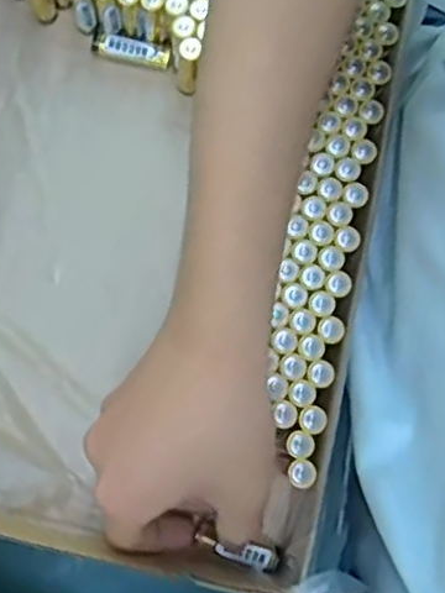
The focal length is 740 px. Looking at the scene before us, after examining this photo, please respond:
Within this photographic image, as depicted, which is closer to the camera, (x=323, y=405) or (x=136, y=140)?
(x=323, y=405)

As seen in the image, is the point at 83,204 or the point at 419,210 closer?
the point at 419,210

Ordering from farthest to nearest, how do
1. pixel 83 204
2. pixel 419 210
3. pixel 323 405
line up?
pixel 83 204, pixel 323 405, pixel 419 210

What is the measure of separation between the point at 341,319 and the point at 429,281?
60 millimetres

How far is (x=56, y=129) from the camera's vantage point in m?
0.441

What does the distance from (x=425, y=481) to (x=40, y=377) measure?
0.696 ft

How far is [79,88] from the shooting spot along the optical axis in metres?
0.446

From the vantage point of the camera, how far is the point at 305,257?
39.6cm

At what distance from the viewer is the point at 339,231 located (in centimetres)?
40.0

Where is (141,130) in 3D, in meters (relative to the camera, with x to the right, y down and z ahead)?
(-0.050, -0.102, 0.446)

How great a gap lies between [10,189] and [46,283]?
6.1 cm

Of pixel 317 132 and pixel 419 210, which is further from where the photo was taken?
pixel 317 132

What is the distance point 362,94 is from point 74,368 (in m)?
0.225

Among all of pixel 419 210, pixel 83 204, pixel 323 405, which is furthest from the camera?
pixel 83 204

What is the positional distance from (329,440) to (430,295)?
92mm

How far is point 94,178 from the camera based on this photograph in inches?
17.35

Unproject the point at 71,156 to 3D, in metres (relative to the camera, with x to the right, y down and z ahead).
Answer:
(-0.092, -0.085, 0.440)

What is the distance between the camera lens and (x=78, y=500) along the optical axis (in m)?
0.410

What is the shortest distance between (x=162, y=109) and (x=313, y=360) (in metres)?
0.180

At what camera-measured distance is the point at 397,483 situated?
0.357 metres

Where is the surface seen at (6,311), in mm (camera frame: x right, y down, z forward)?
(-124, 9, 419)

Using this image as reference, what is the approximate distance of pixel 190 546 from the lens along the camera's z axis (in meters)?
0.393

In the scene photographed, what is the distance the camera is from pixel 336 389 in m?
0.389
